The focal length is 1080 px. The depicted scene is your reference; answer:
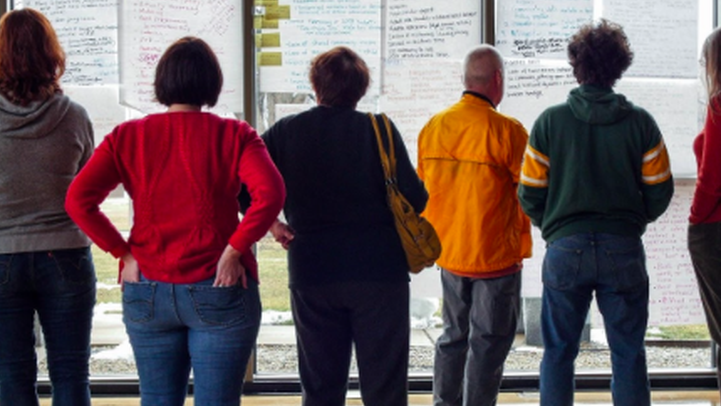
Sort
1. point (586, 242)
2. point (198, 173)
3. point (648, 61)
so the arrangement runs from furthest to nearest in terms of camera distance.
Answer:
point (648, 61) > point (586, 242) > point (198, 173)

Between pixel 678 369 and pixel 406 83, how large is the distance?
180cm

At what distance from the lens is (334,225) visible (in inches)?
117

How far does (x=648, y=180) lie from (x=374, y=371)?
1.13 m

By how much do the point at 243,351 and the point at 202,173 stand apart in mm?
468

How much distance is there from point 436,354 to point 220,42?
1739 mm

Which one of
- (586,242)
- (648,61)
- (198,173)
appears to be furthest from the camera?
(648,61)

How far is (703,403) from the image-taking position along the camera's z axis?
456cm

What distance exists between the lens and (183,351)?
2.83 metres

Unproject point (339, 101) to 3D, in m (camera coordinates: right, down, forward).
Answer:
(-0.06, -0.29, 3.06)

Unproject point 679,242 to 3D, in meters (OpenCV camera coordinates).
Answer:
(1.46, 0.18, 4.87)

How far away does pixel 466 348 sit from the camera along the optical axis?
13.2 ft

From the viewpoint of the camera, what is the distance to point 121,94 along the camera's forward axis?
192 inches

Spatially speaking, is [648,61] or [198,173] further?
[648,61]

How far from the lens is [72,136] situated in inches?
130

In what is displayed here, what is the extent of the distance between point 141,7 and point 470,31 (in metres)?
1.46

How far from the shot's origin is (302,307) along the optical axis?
3.02m

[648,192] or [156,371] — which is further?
[648,192]

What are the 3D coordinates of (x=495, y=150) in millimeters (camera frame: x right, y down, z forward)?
(476, -186, 3797)

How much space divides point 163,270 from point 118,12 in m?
2.38

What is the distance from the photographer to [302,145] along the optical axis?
9.84 ft

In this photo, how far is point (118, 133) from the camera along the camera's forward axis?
2.82m

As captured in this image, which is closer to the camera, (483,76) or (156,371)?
(156,371)
